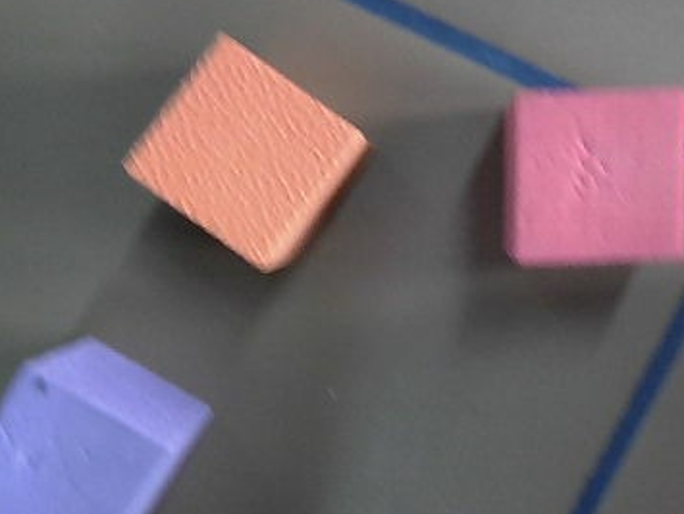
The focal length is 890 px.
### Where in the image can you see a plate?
no plate in this image

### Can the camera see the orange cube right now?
yep

